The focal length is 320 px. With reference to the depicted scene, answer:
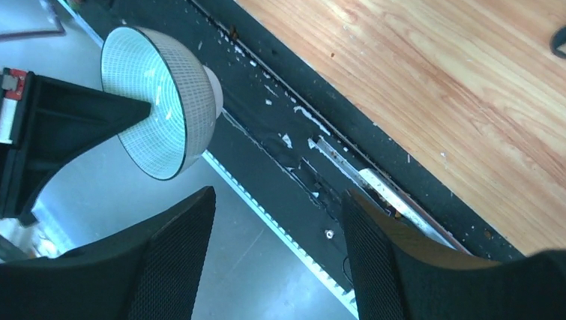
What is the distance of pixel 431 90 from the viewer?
0.850 ft

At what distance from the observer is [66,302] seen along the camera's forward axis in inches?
2.12

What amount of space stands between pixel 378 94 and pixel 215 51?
0.594 feet

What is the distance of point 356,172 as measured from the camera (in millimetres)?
306

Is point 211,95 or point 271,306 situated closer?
point 211,95

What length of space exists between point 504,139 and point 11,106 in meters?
0.349

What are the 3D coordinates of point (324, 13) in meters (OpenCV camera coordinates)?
(0.037, -0.132, 0.285)

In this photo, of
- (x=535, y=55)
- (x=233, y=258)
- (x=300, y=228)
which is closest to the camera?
(x=535, y=55)

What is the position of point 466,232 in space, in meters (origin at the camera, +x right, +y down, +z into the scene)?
(0.167, 0.066, 0.290)

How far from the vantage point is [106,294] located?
6.2 centimetres

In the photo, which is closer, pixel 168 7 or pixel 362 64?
pixel 362 64

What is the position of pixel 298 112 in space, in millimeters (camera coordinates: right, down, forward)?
(16, -47, 319)

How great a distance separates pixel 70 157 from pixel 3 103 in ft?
0.176

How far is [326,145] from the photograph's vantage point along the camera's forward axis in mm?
316

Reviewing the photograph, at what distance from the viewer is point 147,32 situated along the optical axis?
20.6 centimetres

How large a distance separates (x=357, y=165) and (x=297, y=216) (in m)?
0.087

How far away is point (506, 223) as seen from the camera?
0.256 m

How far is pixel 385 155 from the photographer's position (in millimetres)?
303

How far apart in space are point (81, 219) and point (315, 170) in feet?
1.384

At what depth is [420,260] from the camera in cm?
6.5

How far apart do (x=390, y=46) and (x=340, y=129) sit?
3.37 inches

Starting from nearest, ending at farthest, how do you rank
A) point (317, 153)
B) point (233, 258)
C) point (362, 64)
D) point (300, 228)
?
point (362, 64), point (317, 153), point (300, 228), point (233, 258)

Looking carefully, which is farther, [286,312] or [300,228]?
[286,312]
